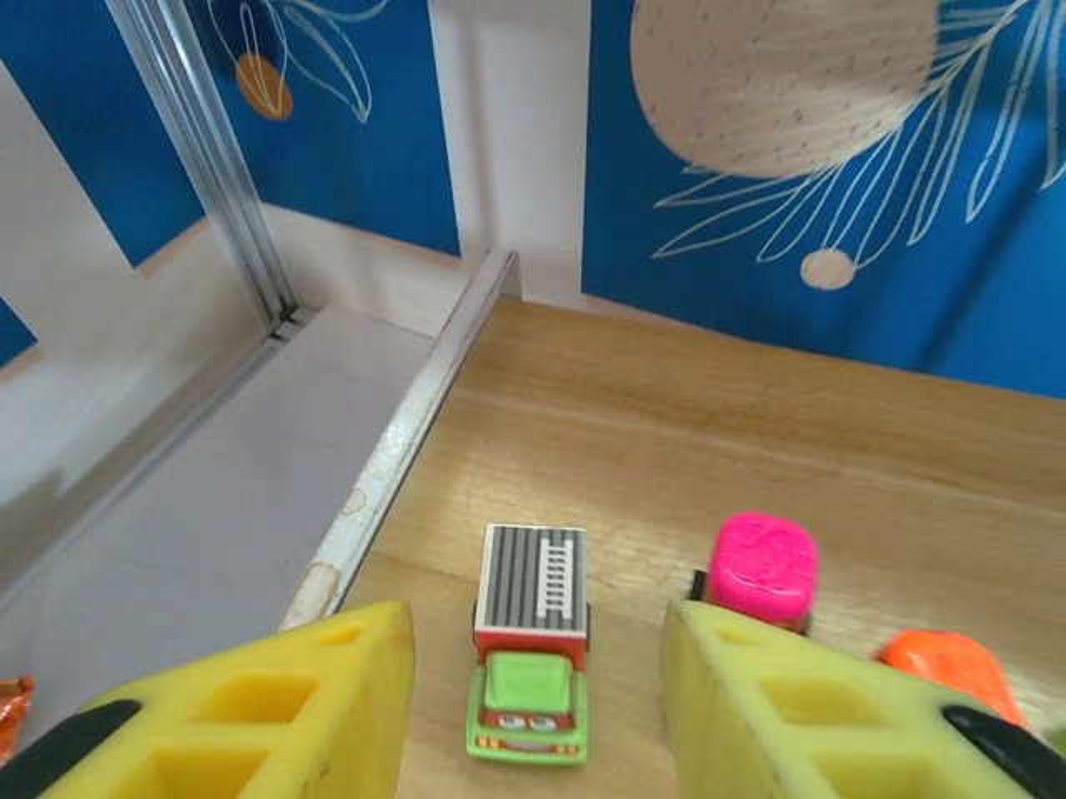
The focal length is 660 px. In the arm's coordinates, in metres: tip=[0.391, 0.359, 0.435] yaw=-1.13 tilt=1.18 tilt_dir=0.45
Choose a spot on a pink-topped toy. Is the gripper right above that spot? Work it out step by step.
Pink-topped toy: at (763, 558)
Spot straight below the gripper: (543, 766)
Gap right in the picture ≈ 0.055 m
Gap up in the picture ≈ 0.042 m
Picture right, in the arm's axes = (cos(yaw), sin(yaw)) = (cos(-1.13), sin(-1.13)) = (0.427, -0.904)
Picture up, in the arm's axes = (-sin(yaw), cos(yaw)) = (0.904, 0.427)
Move = gap right · picture right + gap up · picture up = 0.055 · (0.427, -0.904) + 0.042 · (0.904, 0.427) = (0.061, -0.032) m
Target = tip + move = (0.391, 0.359) + (0.061, -0.032) = (0.452, 0.327) m
Length of the move = √(0.061² + (-0.032)²) = 0.069 m
Lined up (within 0.02 m)? 0.069 ≥ 0.02, so no
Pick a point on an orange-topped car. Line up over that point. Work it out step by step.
Orange-topped car: at (950, 658)
Spot straight below the gripper: (543, 766)
Gap right in the picture ≈ 0.090 m
Gap up in the picture ≈ 0.016 m
Picture right, in the arm's axes = (cos(yaw), sin(yaw)) = (cos(-1.13), sin(-1.13)) = (0.427, -0.904)
Picture up, in the arm's axes = (-sin(yaw), cos(yaw)) = (0.904, 0.427)
Move = gap right · picture right + gap up · picture up = 0.090 · (0.427, -0.904) + 0.016 · (0.904, 0.427) = (0.053, -0.075) m
Target = tip + move = (0.391, 0.359) + (0.053, -0.075) = (0.444, 0.284) m
Length of the move = √(0.053² + (-0.075)²) = 0.092 m
Lined up before moving (within 0.02 m)? 0.092 ≥ 0.02, so no
